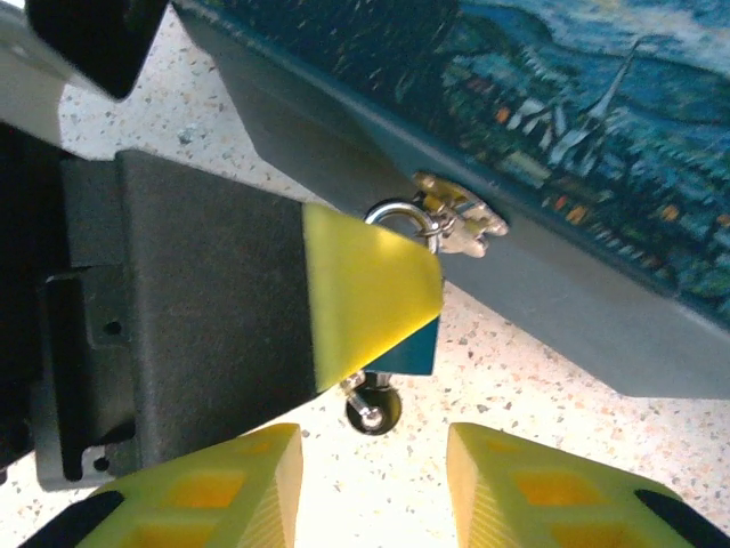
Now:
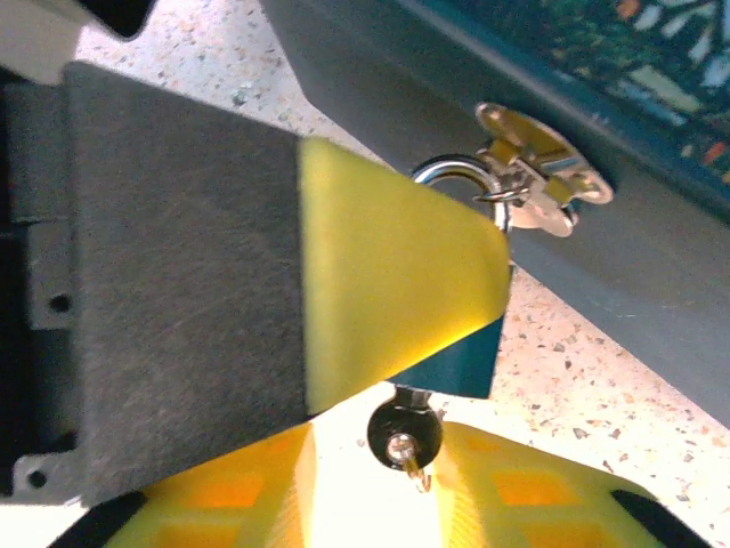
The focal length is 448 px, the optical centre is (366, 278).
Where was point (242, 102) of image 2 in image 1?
[188, 141]
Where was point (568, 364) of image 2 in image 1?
[470, 354]
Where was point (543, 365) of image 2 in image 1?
[451, 356]
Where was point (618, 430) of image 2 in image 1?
[510, 403]
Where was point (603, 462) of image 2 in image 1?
[500, 430]
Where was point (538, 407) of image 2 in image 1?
[450, 390]
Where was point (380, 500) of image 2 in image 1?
[324, 482]
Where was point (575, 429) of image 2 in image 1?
[478, 406]
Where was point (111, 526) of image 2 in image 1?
on the gripper
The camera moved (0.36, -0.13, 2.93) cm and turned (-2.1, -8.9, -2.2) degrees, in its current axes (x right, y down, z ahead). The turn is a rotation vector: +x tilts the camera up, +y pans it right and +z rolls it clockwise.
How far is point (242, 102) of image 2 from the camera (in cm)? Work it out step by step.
Same point in image 1: (188, 141)
Lens distortion: small
Corrected for the turn = (188, 141) rotated by (2.1, 8.9, 2.2) degrees = (268, 124)
Parallax in x = 268 − 242 = 26 px
Pixels from centre = 268 − 366 = -98 px
Depth = (focal length × move right − pixels from centre × move ahead) ÷ parallax = (448 × 0.36 − (-98) × 2.93) ÷ 26 = (161.28 − (-287.14)) ÷ 26 = 448.42 ÷ 26 = 17.2 cm
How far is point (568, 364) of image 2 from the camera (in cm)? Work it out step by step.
Same point in image 1: (470, 354)
Lens distortion: small
Corrected for the turn = (470, 354) rotated by (2.1, 8.9, 2.2) degrees = (543, 346)
Parallax in x = 543 − 568 = -25 px
Pixels from centre = 543 − 366 = 177 px
Depth = (focal length × move right − pixels from centre × move ahead) ÷ parallax = (448 × 0.36 − 177 × 2.93) ÷ (-25) = (161.28 − 518.61) ÷ (-25) = -357.33 ÷ (-25) = 14.3 cm
